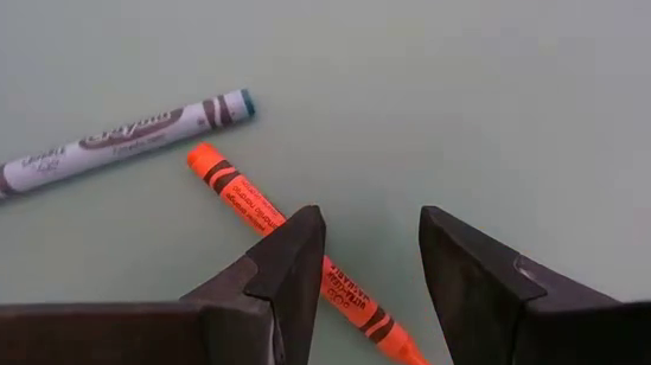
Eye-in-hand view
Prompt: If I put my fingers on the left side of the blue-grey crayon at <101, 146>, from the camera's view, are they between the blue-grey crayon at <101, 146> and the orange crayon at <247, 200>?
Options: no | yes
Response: no

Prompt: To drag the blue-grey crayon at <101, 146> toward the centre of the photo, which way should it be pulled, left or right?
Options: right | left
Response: right

